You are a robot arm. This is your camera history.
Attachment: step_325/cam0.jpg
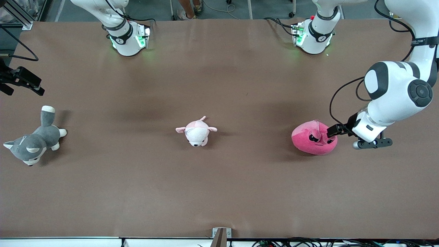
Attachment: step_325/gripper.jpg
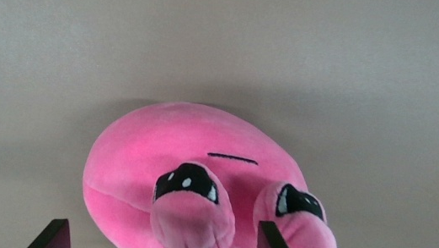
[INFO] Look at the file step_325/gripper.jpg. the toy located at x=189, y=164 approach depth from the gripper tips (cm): 3
